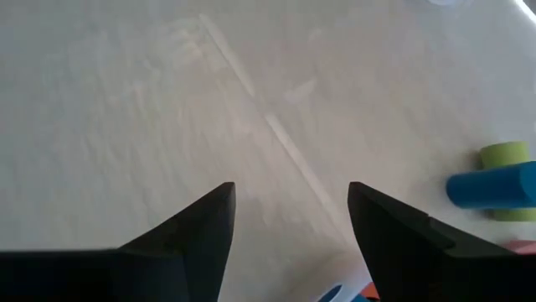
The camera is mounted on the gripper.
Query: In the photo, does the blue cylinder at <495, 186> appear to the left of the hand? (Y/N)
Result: N
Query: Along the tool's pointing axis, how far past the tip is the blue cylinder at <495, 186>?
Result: 7.1 cm
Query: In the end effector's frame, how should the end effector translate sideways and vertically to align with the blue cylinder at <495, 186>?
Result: 14.6 cm right / 3.2 cm down
